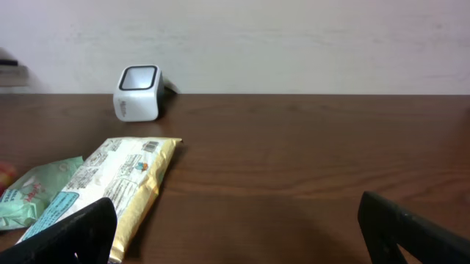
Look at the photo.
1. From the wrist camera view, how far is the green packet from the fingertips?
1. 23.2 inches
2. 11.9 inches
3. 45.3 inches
2
